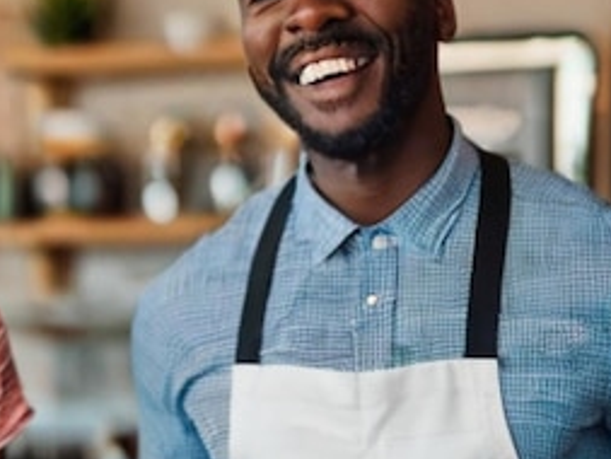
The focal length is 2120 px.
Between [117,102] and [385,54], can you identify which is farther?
[117,102]

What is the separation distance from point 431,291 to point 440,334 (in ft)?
0.17

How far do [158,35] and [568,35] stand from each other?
1.10 metres

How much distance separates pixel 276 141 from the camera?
5.19m

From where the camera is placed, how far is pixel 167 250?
17.7 feet

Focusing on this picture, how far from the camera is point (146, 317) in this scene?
253 cm

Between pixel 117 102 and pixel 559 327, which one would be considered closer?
pixel 559 327

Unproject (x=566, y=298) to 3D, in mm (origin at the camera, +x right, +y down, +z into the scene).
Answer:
(280, 74, 2283)

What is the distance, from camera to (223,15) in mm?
5308

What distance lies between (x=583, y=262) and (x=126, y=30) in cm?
327

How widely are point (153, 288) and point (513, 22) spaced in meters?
2.65

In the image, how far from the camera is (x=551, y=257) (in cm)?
231

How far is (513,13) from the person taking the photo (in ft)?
16.5

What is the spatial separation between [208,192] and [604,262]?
10.1 ft

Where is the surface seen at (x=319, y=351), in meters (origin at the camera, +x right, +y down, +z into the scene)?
(0.02, 0.14, 2.38)

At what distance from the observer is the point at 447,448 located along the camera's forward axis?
2.28 meters

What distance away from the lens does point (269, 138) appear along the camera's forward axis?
5.22 metres

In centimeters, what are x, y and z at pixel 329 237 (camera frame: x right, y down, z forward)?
(3, 1, 241)

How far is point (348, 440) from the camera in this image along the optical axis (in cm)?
233

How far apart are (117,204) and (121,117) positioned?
0.26 meters
